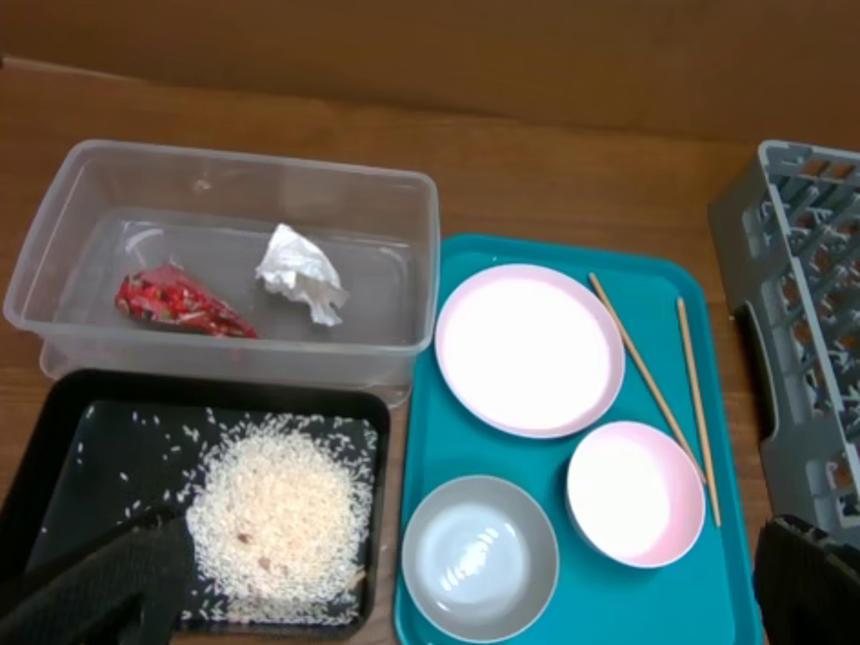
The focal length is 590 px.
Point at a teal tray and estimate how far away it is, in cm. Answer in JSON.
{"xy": [679, 607], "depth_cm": 49.4}
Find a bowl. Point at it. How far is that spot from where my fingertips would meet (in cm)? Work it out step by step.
Where the fingertips would meet: at (470, 537), depth ≈ 9.5 cm
Bowl: at (480, 551), depth ≈ 48.5 cm
Forward = object depth - fingertip depth = 48.5 - 9.5 = 39.0 cm
Right of the fingertips ≈ 0.4 cm
Down from the fingertips ≈ 14.9 cm
Distance = √(forward² + right² + down²) = √(39.0² + 0.4² + 14.9²) = 41.8 cm
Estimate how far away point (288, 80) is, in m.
0.697
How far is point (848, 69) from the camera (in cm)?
69.3
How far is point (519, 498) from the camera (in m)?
0.480
